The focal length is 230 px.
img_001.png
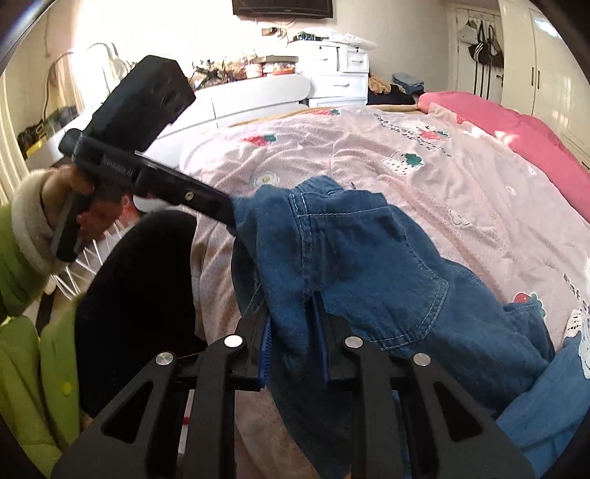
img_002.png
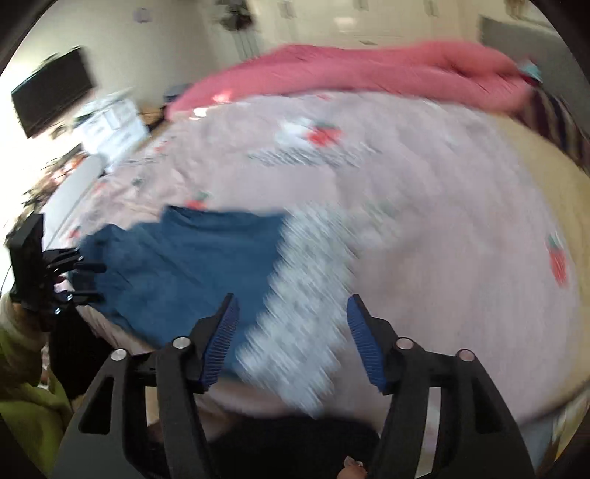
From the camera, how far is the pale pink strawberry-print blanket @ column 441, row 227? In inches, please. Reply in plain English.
From the lens, the pale pink strawberry-print blanket @ column 441, row 227 is about 8.6 inches away.
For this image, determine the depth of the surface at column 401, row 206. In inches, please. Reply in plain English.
The surface at column 401, row 206 is at a depth of 9.9 inches.
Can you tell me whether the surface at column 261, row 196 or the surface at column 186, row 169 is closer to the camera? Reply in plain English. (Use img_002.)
Of the surface at column 261, row 196 and the surface at column 186, row 169, nearest the camera position is the surface at column 261, row 196.
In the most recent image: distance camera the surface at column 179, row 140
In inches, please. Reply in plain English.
The depth of the surface at column 179, row 140 is 24.7 inches.
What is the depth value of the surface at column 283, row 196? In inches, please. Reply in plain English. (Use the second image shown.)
The surface at column 283, row 196 is at a depth of 12.6 inches.
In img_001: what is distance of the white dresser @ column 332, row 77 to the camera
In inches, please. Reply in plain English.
The depth of the white dresser @ column 332, row 77 is 47.2 inches.
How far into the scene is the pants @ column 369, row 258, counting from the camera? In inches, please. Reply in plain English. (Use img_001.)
The pants @ column 369, row 258 sits 4.8 inches from the camera.
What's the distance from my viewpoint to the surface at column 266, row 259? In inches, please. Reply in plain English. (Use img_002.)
The camera is separated from the surface at column 266, row 259 by 9.5 inches.
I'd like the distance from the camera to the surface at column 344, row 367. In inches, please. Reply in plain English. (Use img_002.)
The surface at column 344, row 367 appears at a camera distance of 6.5 inches.
